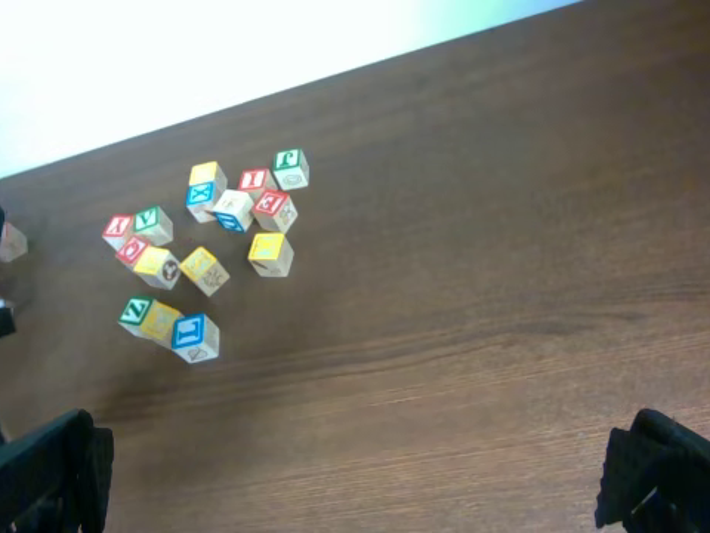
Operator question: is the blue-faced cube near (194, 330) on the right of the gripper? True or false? false
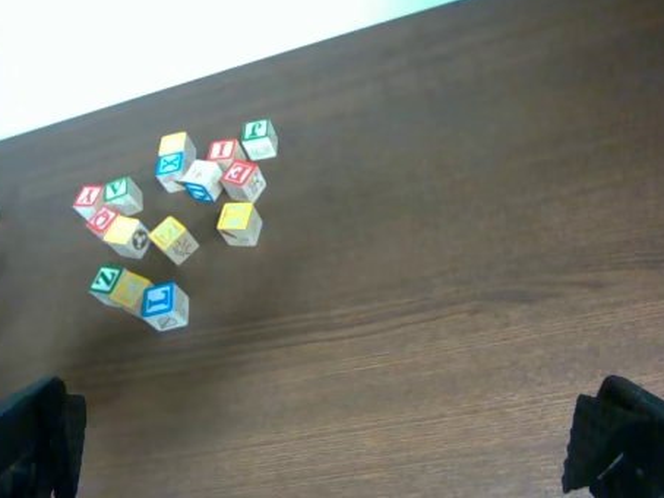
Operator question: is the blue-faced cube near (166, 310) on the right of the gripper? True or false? false
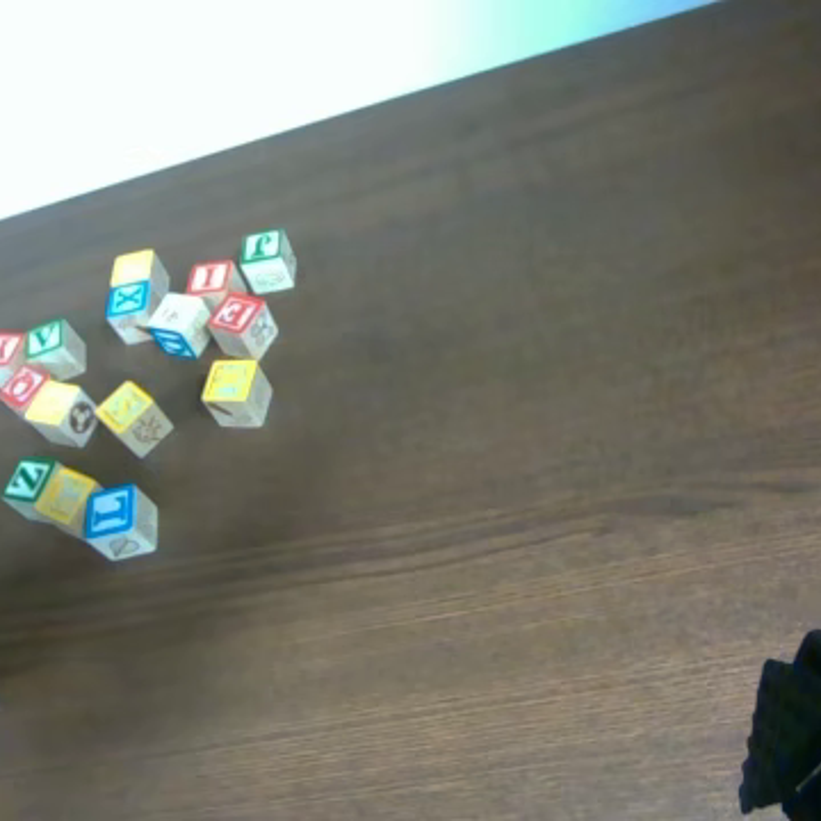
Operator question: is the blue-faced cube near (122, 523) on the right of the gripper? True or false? false
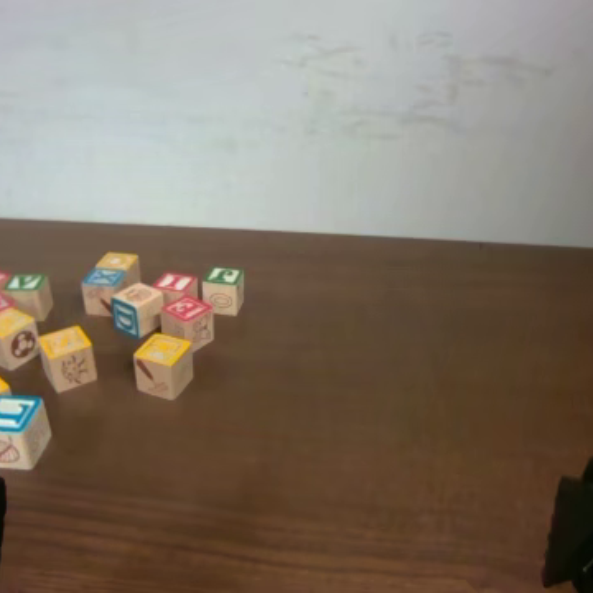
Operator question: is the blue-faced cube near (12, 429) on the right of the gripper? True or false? false
